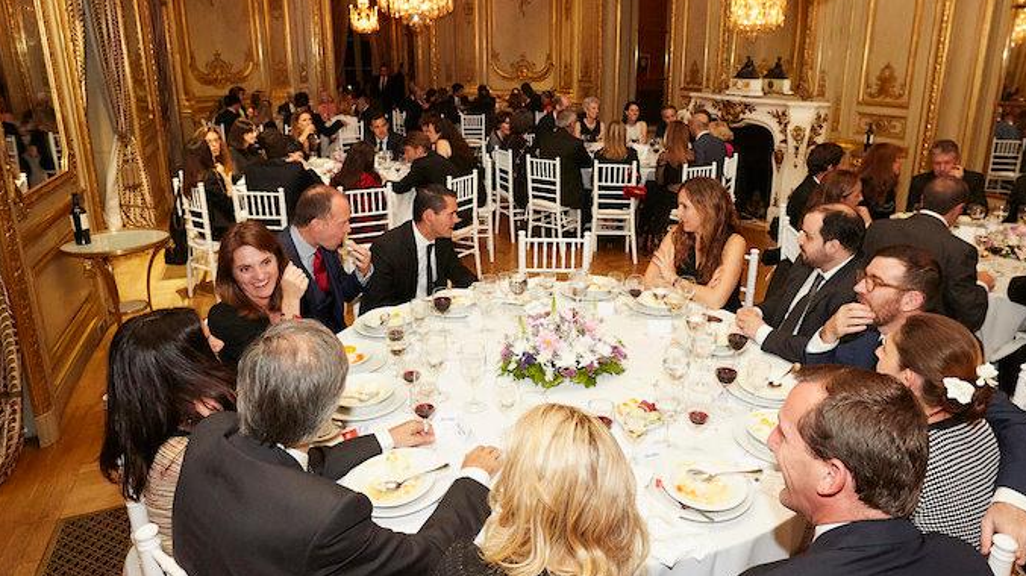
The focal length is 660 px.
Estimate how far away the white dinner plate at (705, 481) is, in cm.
169.2
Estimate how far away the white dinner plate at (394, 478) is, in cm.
175.6
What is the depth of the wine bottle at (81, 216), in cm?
385.4
